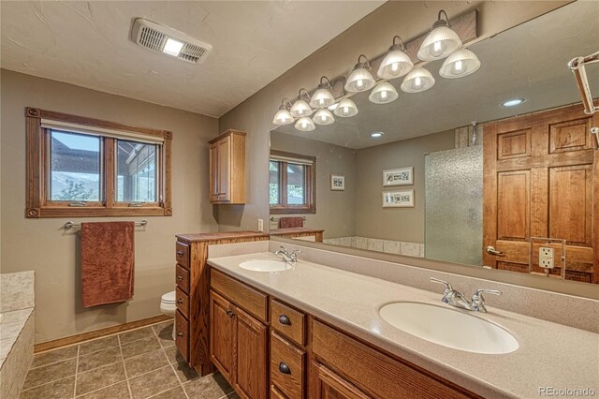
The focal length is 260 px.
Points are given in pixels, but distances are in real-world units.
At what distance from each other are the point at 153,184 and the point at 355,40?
2.45 m

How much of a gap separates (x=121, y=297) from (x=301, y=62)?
8.86 ft

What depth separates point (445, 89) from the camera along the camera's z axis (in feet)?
4.19

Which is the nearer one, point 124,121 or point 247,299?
point 247,299

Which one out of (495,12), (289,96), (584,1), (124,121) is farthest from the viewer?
(124,121)

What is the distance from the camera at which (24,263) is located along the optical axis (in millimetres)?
2221

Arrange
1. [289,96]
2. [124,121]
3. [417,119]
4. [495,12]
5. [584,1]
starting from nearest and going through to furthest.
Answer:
[584,1], [495,12], [417,119], [289,96], [124,121]

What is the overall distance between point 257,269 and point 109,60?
1.95 m

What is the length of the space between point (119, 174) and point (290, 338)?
250 cm

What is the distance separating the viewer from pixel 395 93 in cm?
147

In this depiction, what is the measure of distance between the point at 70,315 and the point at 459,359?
10.2 feet

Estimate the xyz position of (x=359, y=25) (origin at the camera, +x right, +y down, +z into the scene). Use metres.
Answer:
(0.37, -1.07, 1.63)

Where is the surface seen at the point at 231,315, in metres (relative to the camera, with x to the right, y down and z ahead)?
(-0.42, 0.72, 1.65)

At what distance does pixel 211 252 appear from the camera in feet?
6.71

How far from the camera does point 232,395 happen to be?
1.77m

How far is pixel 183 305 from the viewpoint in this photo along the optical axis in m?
2.05

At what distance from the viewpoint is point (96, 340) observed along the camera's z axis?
2.46m

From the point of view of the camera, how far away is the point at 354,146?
173cm

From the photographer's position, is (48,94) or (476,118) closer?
(476,118)

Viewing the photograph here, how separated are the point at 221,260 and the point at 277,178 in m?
0.82

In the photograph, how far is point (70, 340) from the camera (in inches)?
93.9

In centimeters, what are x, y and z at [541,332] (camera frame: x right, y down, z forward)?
(77, 42, 84)

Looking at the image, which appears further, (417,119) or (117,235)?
(117,235)
